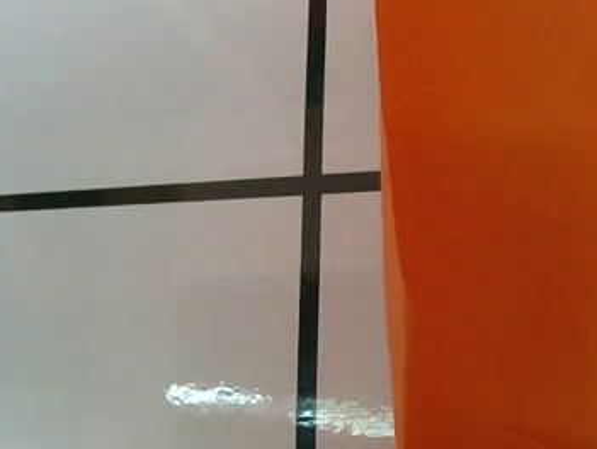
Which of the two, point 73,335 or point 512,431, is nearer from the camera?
point 512,431

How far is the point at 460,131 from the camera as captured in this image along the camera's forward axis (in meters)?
0.12

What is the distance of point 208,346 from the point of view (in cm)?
13.5

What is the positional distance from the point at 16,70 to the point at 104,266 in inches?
2.15

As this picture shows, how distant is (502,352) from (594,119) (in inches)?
1.68

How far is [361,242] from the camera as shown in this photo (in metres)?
0.13

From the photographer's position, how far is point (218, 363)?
13.4cm

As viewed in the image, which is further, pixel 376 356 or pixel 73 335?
pixel 73 335

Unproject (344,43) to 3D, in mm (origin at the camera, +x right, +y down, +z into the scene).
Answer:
(10, -36, 136)

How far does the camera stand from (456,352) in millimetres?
113

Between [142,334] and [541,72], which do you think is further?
[142,334]

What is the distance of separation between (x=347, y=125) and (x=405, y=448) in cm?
6.2

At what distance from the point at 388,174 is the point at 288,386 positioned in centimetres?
4.4

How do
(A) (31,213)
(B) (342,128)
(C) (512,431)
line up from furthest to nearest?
1. (A) (31,213)
2. (B) (342,128)
3. (C) (512,431)

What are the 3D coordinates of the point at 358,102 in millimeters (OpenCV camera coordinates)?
(12, -24, 133)

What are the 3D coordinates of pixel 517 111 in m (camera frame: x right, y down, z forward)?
(0.038, -0.020, 0.114)

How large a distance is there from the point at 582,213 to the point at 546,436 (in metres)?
0.04

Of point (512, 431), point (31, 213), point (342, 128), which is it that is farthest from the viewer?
point (31, 213)

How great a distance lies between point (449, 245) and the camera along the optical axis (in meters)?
0.12

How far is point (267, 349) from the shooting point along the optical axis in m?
0.13

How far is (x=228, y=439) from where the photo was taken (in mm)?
130

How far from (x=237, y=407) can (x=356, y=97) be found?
2.53 inches

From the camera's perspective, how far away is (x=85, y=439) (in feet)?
0.47
